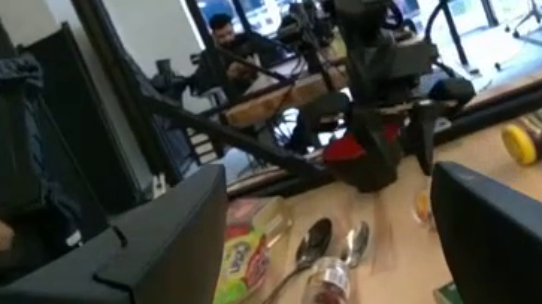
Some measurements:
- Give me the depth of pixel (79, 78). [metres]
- 3.28 metres
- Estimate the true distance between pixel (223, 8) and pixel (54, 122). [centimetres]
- 148 centimetres
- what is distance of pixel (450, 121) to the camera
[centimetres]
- 73 centimetres
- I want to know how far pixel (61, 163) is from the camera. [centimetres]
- 331 centimetres
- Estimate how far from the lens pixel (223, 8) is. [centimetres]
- 374 centimetres
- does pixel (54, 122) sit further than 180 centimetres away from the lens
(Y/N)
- Y
